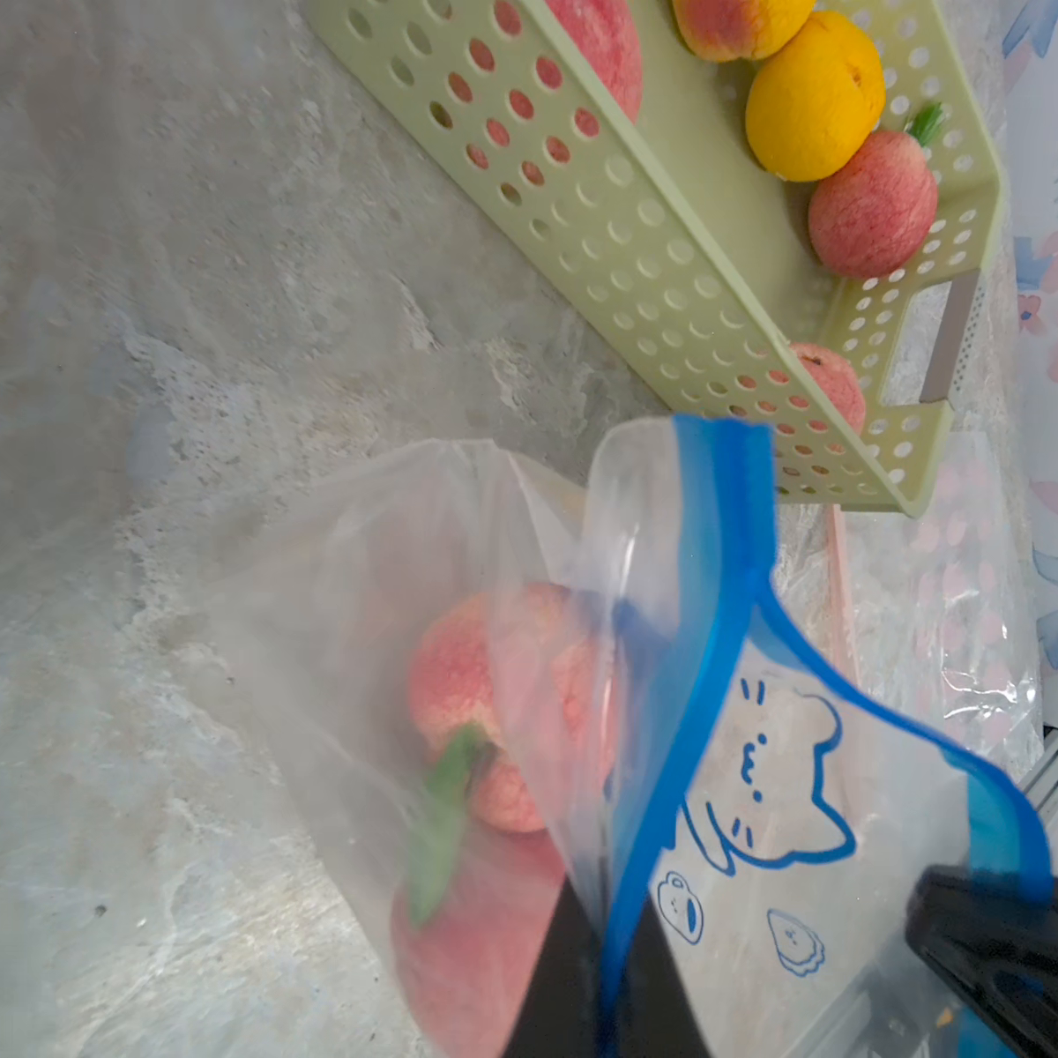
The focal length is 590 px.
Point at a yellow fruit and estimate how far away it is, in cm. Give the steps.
Position in the image: (816, 93)
Edge pixels: (770, 58), (861, 145)
Apparent size = √((861 − 770)² + (145 − 58)²) = 126 px
True size ≈ 5.7 cm
Depth = focal length × true size / apparent size = 590 × 5.7 / 126 = 26.7 cm
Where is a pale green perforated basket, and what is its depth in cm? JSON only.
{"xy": [646, 214], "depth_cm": 18.7}
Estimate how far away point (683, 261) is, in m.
0.196
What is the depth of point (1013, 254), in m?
0.596
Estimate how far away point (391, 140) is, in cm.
20.3
